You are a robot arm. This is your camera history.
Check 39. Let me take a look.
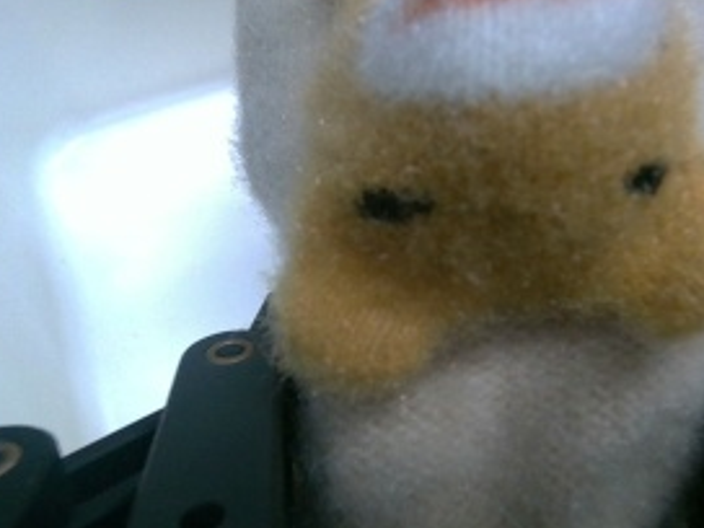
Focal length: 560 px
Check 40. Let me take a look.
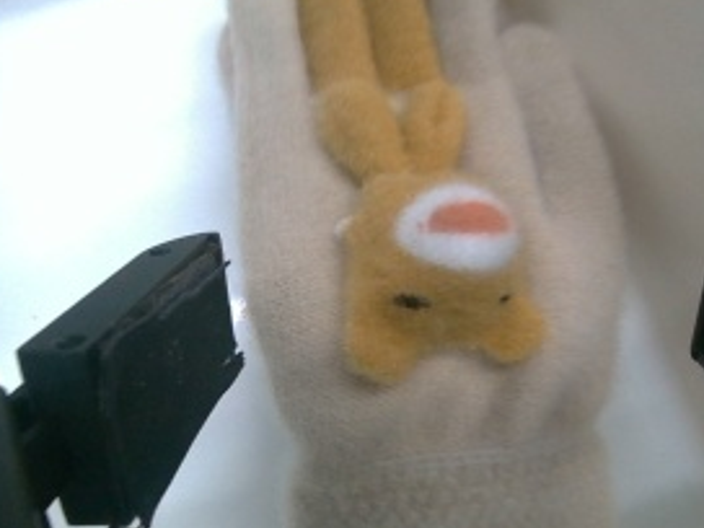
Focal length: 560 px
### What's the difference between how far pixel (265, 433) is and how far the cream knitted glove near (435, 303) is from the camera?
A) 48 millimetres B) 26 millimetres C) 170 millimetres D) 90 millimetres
A)

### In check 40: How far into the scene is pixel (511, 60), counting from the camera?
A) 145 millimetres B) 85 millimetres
A)

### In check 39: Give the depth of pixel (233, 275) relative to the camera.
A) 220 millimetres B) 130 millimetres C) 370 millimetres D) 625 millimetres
A)

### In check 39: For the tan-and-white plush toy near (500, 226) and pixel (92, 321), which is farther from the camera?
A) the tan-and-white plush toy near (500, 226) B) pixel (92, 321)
B)

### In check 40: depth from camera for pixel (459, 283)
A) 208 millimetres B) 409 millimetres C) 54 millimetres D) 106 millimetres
D)

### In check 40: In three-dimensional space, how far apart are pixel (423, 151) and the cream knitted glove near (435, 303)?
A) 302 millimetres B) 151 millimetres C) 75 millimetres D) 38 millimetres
D)

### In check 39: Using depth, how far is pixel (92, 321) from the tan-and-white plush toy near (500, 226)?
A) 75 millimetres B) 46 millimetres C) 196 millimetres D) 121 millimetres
C)

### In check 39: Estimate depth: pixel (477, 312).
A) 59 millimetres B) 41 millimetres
A)

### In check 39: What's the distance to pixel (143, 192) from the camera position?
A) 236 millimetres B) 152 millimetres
A)

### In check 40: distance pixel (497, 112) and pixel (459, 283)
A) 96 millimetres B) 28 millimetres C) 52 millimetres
C)

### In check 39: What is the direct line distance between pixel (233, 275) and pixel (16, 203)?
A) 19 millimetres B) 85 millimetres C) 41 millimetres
B)

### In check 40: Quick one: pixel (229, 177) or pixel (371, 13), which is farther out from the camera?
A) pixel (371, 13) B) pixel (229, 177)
B)

